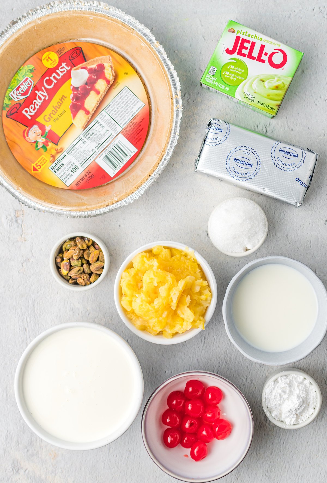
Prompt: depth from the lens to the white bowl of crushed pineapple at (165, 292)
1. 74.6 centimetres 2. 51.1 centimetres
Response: 2

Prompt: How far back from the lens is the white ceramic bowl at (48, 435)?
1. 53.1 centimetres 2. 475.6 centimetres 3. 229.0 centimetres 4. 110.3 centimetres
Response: 1

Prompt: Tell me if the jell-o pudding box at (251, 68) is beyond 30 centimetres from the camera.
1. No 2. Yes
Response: 2

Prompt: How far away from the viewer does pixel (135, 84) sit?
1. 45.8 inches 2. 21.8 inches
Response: 2

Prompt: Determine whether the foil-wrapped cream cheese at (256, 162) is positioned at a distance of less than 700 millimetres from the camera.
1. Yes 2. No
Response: 1

